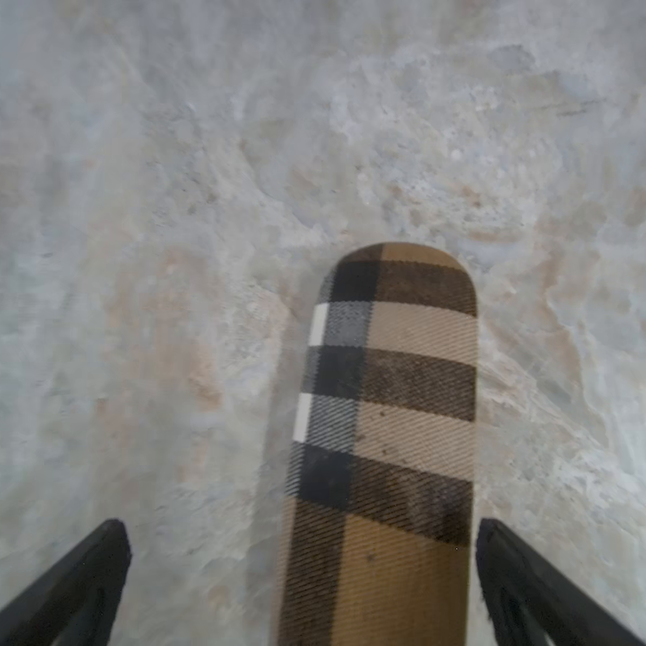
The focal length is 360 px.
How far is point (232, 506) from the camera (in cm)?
16.1
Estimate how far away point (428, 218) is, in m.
0.167
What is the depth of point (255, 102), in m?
0.213
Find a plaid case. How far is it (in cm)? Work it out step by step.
Location: (373, 550)
Opposite edges: (293, 440), (473, 453)
Apparent span = √((473 − 293)² + (453 − 440)²) = 180 px
Physical span ≈ 5.8 cm
Depth = focal length × physical span ÷ apparent span = 360 × 5.8 ÷ 180 = 11.6 cm
